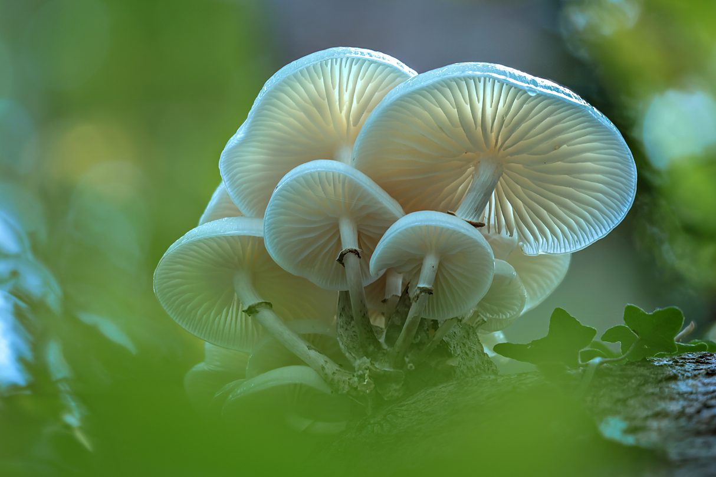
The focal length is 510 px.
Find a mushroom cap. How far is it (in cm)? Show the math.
Location: (512, 132)
Opposite edges: (370, 117), (634, 192)
Span in pixels = √((634 - 370)² + (192 - 117)²) = 274 px
Physical span ≈ 6.2 cm
Distance from the camera = focal length × physical span / span in pixels = 510 × 6.2 / 274 = 11.5 cm
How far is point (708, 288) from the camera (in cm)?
16.9
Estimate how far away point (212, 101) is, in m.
0.16
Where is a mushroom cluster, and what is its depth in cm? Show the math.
Location: (384, 223)
Opposite edges: (180, 323), (602, 116)
Span in pixels = √((602 - 180)² + (323 - 116)²) = 470 px
Physical span ≈ 11.1 cm
Distance from the camera = focal length × physical span / span in pixels = 510 × 11.1 / 470 = 12.0 cm
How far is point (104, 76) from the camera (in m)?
0.12
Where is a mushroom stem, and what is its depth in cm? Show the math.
Location: (357, 286)
Opposite edges: (344, 217), (370, 354)
Span in pixels = √((370 - 344)² + (354 - 217)²) = 139 px
Physical span ≈ 3.2 cm
Distance from the camera = focal length × physical span / span in pixels = 510 × 3.2 / 139 = 11.7 cm
